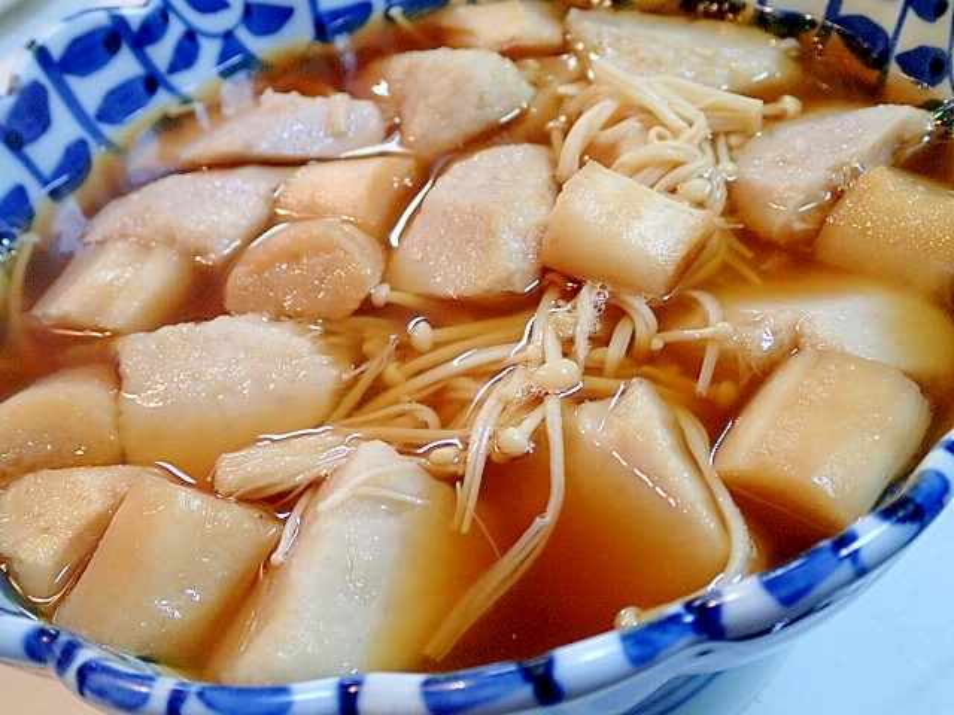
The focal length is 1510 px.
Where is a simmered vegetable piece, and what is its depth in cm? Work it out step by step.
Location: (357, 578)
Opposite edges: (252, 682), (449, 486)
Span in the image = sqrt((449 - 252)^2 + (682 - 486)^2) = 278 px
Real span ≈ 4.3 cm
Distance = focal length * real span / span in the image = 1510 * 4.3 / 278 = 23.4 cm
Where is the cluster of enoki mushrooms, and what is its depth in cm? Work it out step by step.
Location: (550, 335)
Opposite edges: (278, 563), (738, 99)
Span in the image = sqrt((738 - 278)^2 + (563 - 99)^2) = 653 px
Real span ≈ 11.6 cm
Distance = focal length * real span / span in the image = 1510 * 11.6 / 653 = 26.8 cm
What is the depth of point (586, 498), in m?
0.241
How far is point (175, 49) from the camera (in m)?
0.335
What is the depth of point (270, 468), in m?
0.251
